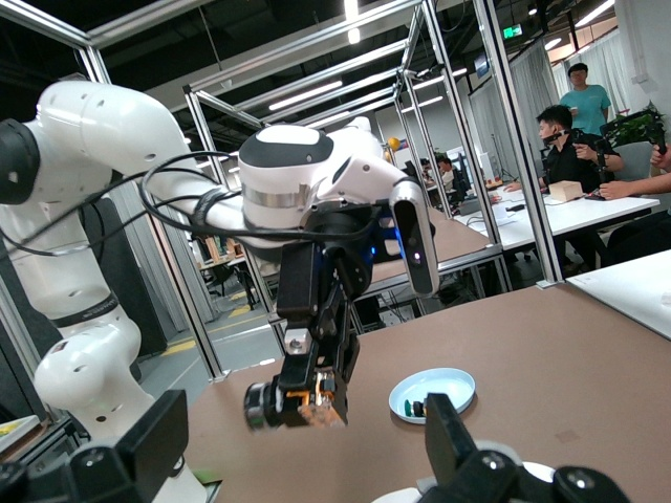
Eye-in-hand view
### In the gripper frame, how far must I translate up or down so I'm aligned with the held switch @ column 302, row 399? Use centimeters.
10.4 centimeters down

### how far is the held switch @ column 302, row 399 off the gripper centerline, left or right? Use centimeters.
2.1 centimeters left

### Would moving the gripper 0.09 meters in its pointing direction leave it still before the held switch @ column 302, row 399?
yes

